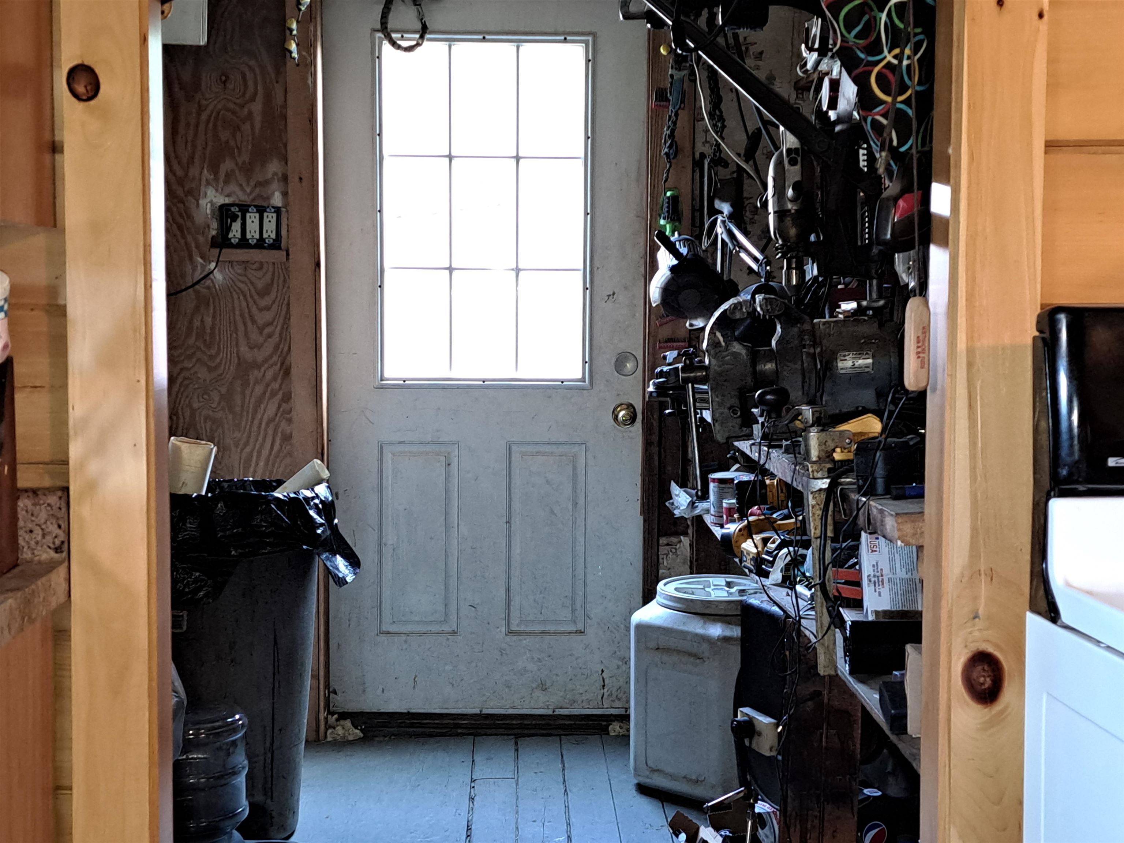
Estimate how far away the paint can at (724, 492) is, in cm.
195.0
